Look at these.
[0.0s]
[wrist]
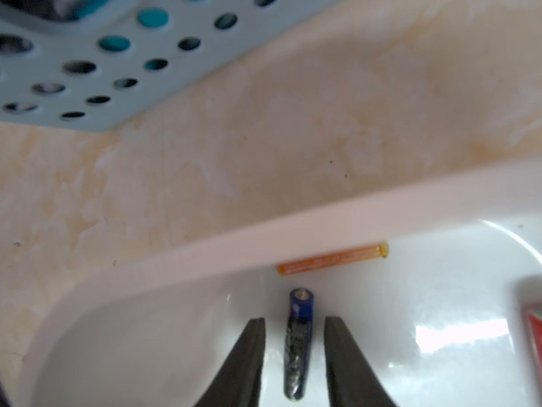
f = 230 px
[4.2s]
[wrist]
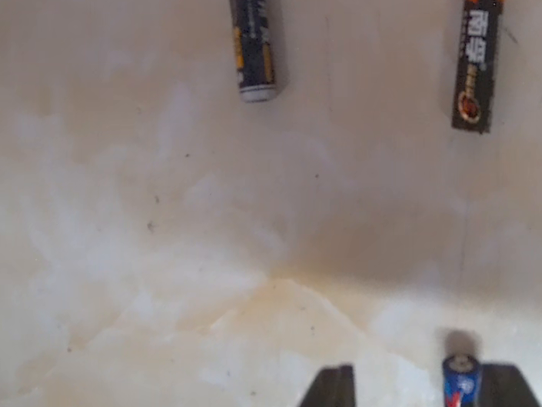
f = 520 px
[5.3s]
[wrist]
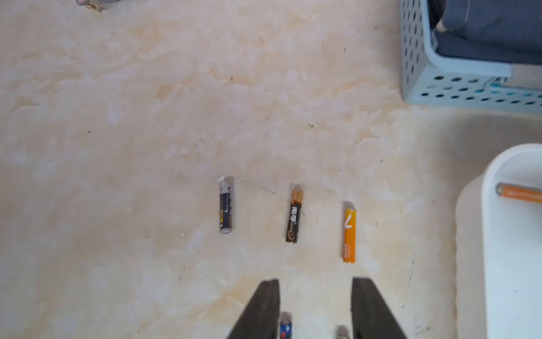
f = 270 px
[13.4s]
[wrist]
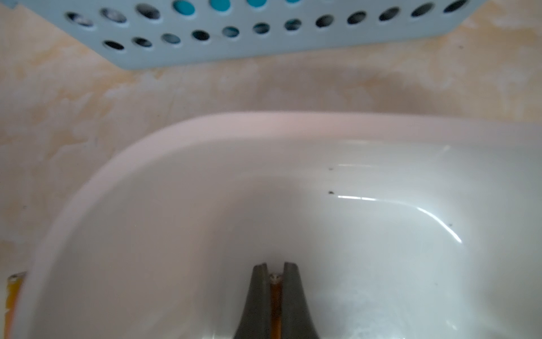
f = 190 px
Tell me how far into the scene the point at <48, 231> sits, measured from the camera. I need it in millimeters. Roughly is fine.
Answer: Depth: 106 millimeters.
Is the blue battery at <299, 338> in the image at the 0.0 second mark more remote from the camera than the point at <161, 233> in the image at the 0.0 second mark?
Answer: no
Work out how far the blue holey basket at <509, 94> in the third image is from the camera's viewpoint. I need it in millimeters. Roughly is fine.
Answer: Roughly 216 millimeters.
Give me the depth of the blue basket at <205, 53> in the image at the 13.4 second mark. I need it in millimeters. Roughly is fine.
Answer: It's about 105 millimeters away.
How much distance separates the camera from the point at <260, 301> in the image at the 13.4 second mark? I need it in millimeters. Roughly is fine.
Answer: I'd say 70 millimeters.
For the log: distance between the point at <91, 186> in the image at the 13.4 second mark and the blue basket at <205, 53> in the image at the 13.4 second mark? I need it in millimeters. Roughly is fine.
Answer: That's roughly 94 millimeters.
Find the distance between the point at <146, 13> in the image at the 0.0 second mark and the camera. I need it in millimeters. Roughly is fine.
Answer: 64 millimeters, roughly.
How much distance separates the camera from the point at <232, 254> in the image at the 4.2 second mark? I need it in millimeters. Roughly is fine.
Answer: Approximately 163 millimeters.
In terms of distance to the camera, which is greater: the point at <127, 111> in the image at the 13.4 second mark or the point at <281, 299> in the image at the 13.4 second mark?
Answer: The more distant is the point at <127, 111> in the image at the 13.4 second mark.
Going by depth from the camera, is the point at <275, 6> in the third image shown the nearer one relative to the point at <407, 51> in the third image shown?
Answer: no
